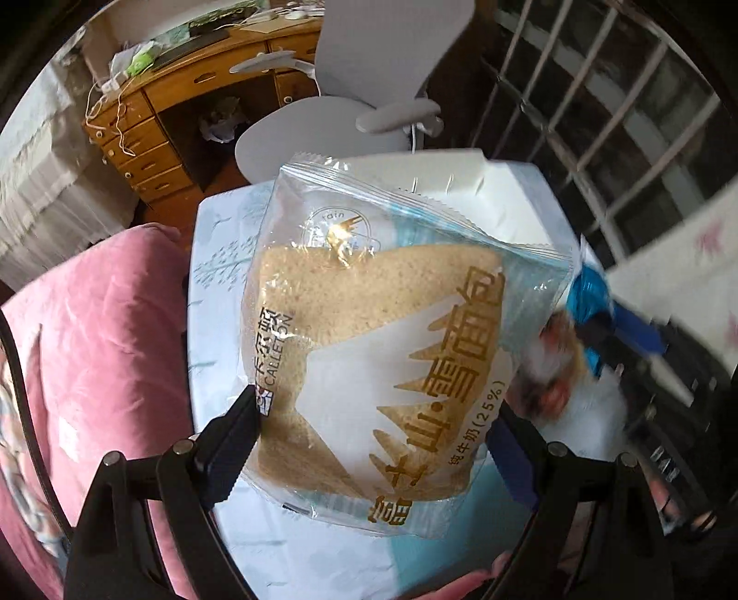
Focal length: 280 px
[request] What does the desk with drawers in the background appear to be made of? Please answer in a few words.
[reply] Brown wood
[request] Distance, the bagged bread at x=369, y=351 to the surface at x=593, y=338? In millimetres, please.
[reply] 118
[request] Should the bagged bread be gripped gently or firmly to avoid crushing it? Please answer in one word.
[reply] Gently
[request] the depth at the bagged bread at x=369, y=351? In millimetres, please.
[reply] 85
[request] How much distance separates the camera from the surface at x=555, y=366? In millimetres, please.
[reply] 285
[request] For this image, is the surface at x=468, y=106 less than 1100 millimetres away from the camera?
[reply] Yes
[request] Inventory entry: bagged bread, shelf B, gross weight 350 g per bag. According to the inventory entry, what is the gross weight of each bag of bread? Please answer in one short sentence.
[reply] The gross weight of each bag is 350 g.
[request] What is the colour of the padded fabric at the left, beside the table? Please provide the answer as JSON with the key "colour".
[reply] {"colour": "pink"}
